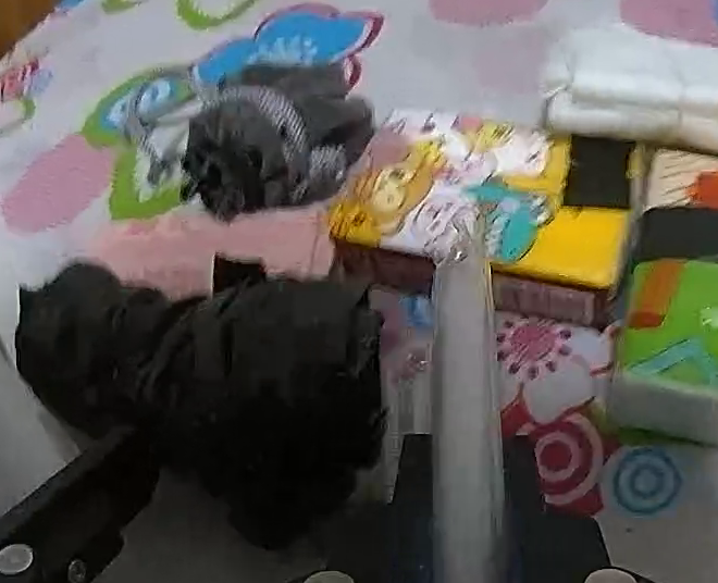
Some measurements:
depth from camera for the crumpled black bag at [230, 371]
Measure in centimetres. It's 12.1 cm away.
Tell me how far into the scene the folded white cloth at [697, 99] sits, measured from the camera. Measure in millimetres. 145 mm.
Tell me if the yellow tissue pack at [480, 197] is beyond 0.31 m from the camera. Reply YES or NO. NO
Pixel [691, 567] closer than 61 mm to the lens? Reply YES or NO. NO
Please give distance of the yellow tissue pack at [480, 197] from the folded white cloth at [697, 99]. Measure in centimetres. It's about 6.1 cm.
